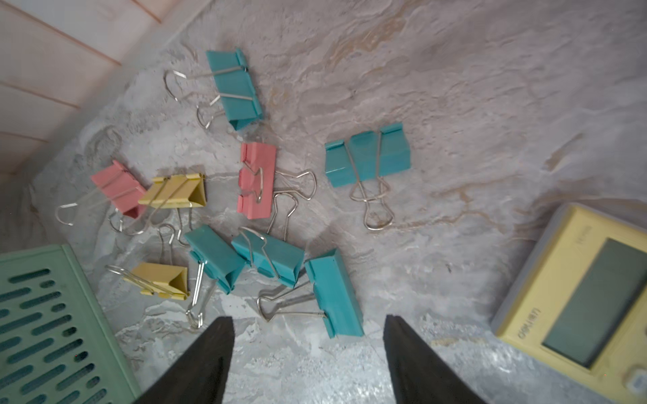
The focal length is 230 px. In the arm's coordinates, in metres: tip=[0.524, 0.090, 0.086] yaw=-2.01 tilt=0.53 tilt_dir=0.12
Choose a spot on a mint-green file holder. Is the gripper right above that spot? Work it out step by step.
Mint-green file holder: pixel (46, 315)
Going straight down, the gripper lands at: (337, 279)
Gap right in the image ≈ -0.259 m
Gap up in the image ≈ -0.051 m
Image right, in the arm's axes = (cos(yaw), sin(yaw)) = (cos(-2.01), sin(-2.01)) = (-0.425, -0.905)
Image up, in the arm's axes = (-sin(yaw), cos(yaw)) = (0.905, -0.425)
Move = gap right × image right + gap up × image up = -0.259 × (-0.425, -0.905) + (-0.051) × (0.905, -0.425) = (0.064, 0.256) m
Target = tip + move = (0.524, 0.090) + (0.064, 0.256) = (0.588, 0.346) m
Length of the move = √(0.064² + 0.256²) = 0.264 m
Lined up (within 0.02 m)? 0.264 ≥ 0.02, so no
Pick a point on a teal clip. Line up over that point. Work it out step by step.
Teal clip: pixel (334, 293)
Going straight down, the gripper lands at: (337, 279)
Gap right in the image ≈ -0.003 m
Gap up in the image ≈ -0.010 m
Image right, in the arm's axes = (cos(yaw), sin(yaw)) = (cos(-2.01), sin(-2.01)) = (-0.425, -0.905)
Image up, in the arm's axes = (-sin(yaw), cos(yaw)) = (0.905, -0.425)
Move = gap right × image right + gap up × image up = -0.003 × (-0.425, -0.905) + (-0.010) × (0.905, -0.425) = (-0.008, 0.007) m
Target = tip + move = (0.524, 0.090) + (-0.008, 0.007) = (0.516, 0.097) m
Length of the move = √((-0.008)² + 0.007²) = 0.011 m
Already lined up (within 0.02 m)? 0.011 < 0.02, so yes
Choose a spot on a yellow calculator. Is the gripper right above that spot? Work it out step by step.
Yellow calculator: pixel (577, 300)
Going straight down, the gripper lands at: (337, 279)
Gap right in the image ≈ 0.124 m
Gap up in the image ≈ 0.002 m
Image right, in the arm's axes = (cos(yaw), sin(yaw)) = (cos(-2.01), sin(-2.01)) = (-0.425, -0.905)
Image up, in the arm's axes = (-sin(yaw), cos(yaw)) = (0.905, -0.425)
Move = gap right × image right + gap up × image up = 0.124 × (-0.425, -0.905) + 0.002 × (0.905, -0.425) = (-0.051, -0.113) m
Target = tip + move = (0.524, 0.090) + (-0.051, -0.113) = (0.473, -0.023) m
Length of the move = √((-0.051)² + (-0.113)²) = 0.124 m
Lined up (within 0.02 m)? 0.124 ≥ 0.02, so no
